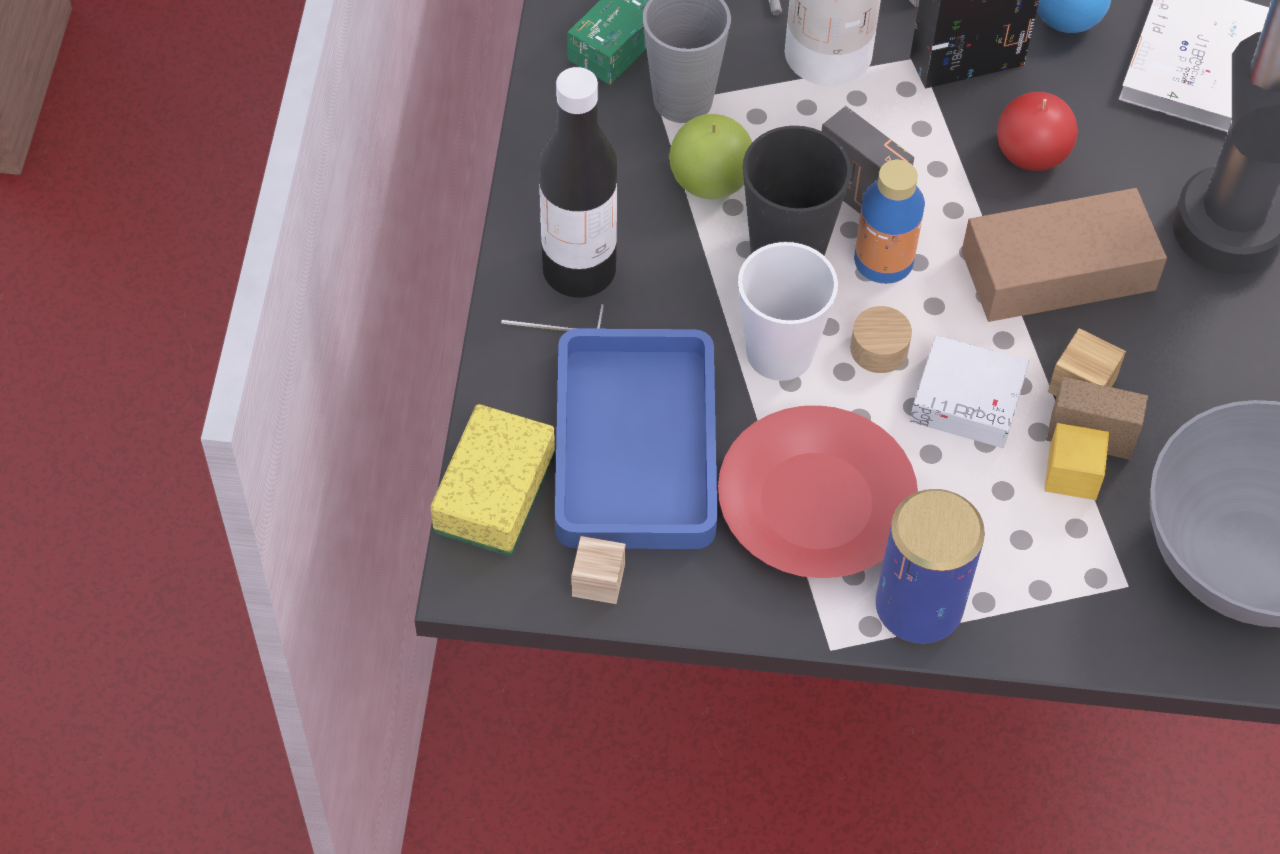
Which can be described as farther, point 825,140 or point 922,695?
point 922,695

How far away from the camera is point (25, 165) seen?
313.0 cm

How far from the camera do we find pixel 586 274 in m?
1.90

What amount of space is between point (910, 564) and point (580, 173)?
0.39 m

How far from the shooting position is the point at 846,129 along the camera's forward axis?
1923 mm

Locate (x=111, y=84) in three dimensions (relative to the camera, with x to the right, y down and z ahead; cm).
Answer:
(-71.1, -46.1, 320.4)

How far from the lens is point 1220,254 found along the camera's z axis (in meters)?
1.92

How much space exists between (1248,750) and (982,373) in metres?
1.04

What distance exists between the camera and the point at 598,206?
182.7cm

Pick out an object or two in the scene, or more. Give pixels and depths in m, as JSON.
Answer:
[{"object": "sponge", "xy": [493, 480], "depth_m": 1.786}, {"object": "hex key", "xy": [554, 327], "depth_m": 1.904}]

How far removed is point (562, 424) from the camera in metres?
1.83

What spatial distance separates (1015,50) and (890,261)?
25.7 cm

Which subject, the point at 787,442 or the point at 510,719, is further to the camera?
the point at 510,719

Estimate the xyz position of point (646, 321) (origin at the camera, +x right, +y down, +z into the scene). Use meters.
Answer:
(0.005, -0.085, 1.911)

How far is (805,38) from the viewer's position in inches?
78.88

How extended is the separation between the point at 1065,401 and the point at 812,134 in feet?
0.95

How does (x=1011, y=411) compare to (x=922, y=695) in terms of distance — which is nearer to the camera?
(x=1011, y=411)

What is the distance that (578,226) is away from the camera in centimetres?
184.1
